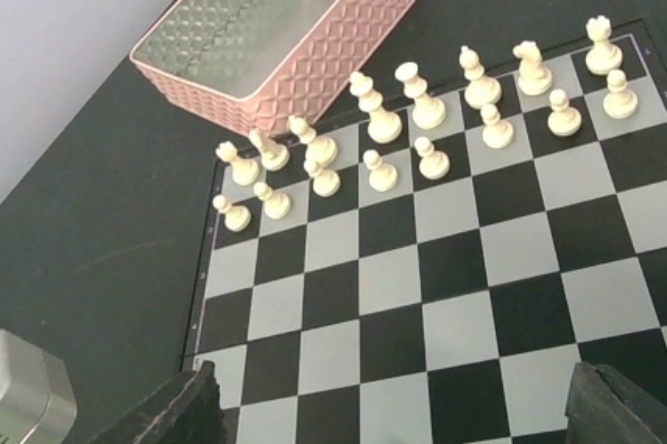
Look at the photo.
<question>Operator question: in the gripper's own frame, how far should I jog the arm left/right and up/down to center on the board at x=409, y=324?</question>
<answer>9 mm right, 103 mm down</answer>
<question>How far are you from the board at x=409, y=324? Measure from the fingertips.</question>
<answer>182 mm</answer>
